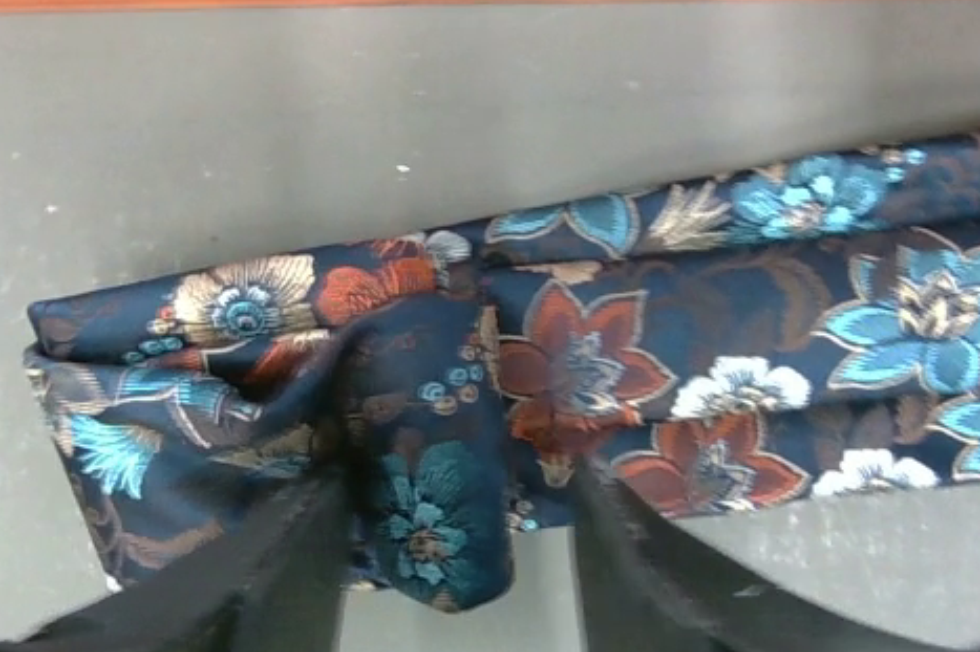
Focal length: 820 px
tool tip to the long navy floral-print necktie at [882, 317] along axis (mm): 22
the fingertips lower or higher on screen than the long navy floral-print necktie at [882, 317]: lower
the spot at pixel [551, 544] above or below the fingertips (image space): below
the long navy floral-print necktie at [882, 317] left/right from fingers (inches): 3 to the right
